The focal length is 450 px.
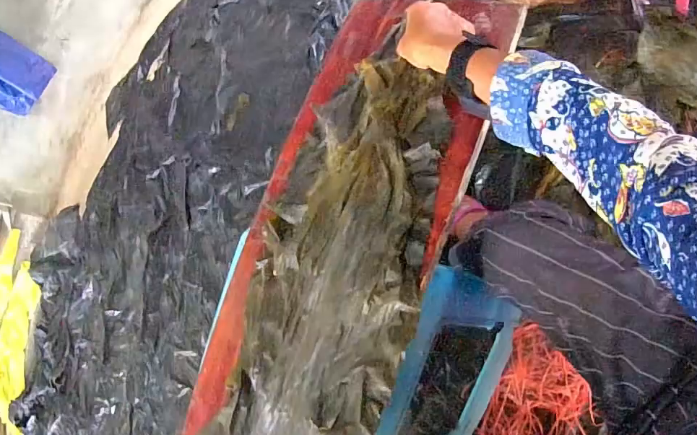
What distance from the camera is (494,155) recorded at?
2.868ft

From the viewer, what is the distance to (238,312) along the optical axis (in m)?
0.550

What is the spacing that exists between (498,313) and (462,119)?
13.61 inches

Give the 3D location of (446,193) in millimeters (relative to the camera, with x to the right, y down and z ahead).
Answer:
(100, -26, 452)

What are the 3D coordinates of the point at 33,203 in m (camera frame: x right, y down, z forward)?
(-1.590, -0.136, 1.839)

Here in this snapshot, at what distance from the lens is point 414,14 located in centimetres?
43.8

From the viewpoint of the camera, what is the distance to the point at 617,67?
793mm

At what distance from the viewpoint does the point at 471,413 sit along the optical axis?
2.185 ft

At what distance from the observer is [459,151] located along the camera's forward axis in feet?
1.504

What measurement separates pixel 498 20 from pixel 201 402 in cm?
62.0

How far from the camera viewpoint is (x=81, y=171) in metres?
1.816

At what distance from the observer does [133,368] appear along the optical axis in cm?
127.0

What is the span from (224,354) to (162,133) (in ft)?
4.061

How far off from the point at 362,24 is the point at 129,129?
147.2 cm

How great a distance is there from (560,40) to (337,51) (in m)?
0.611

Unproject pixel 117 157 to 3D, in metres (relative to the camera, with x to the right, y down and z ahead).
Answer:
(-0.972, -0.281, 1.698)

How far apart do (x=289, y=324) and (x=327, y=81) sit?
316mm

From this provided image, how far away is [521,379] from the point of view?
748 mm
